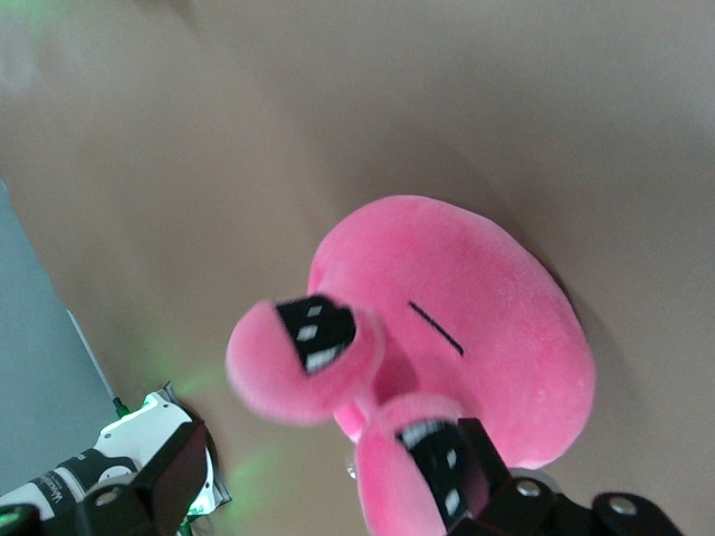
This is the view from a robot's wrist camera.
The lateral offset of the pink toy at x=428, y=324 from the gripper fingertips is 2 in to the right.
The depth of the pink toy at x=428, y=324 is 8 in.
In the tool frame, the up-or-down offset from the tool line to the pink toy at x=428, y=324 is 1 in up.
